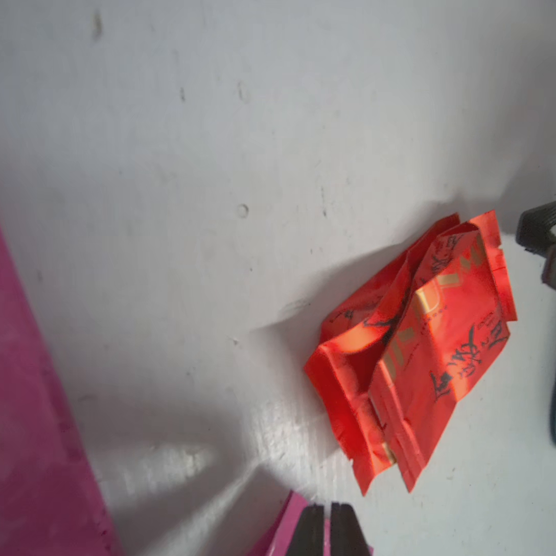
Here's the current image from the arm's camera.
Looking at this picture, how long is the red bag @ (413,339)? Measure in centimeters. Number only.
11.0

